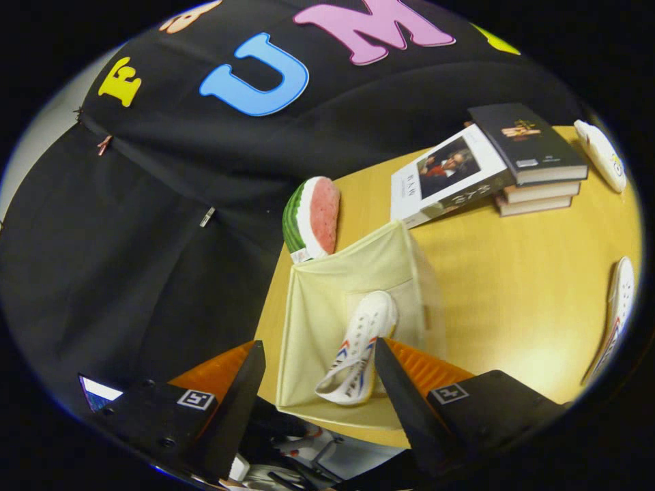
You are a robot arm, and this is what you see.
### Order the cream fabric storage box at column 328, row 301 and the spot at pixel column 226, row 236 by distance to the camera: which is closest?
The cream fabric storage box at column 328, row 301.

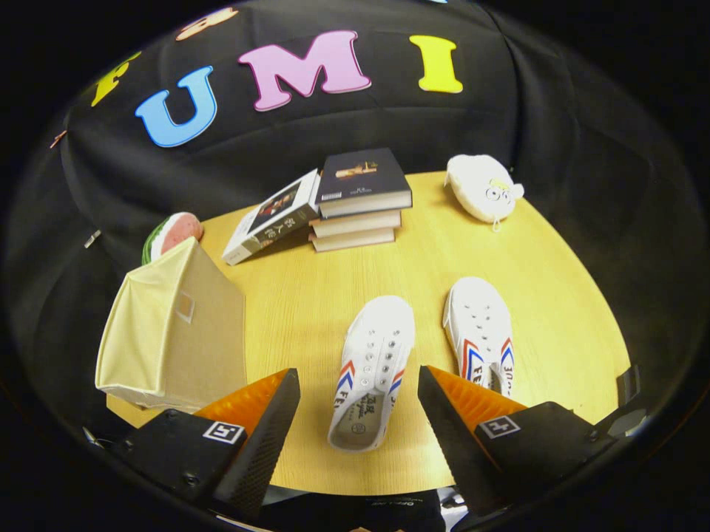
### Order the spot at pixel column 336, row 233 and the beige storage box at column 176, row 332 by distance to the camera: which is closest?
The beige storage box at column 176, row 332.

